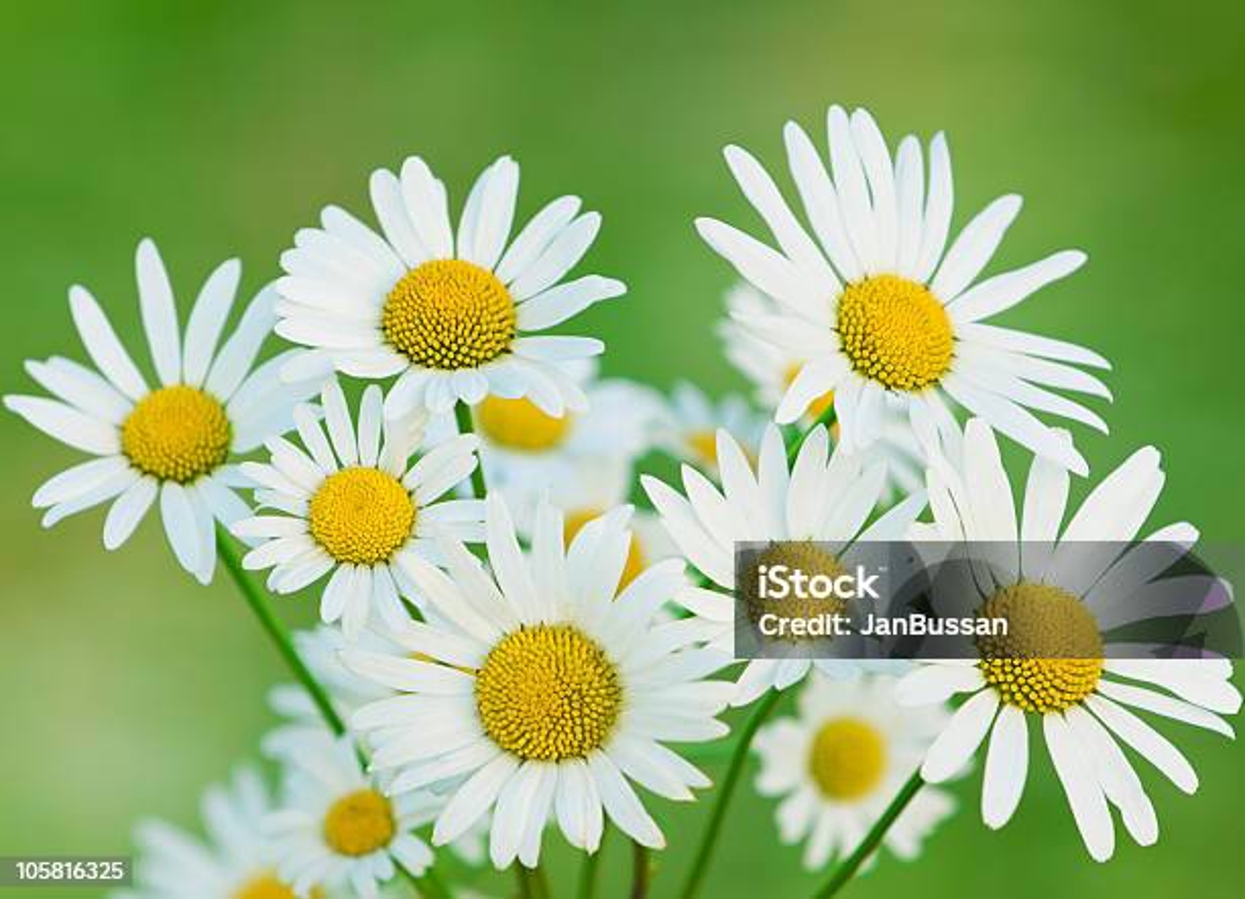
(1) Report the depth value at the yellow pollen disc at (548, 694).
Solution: approx. 22.8 centimetres
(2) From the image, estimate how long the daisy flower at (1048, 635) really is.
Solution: approx. 4.7 centimetres
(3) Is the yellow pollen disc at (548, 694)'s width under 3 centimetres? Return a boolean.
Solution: true
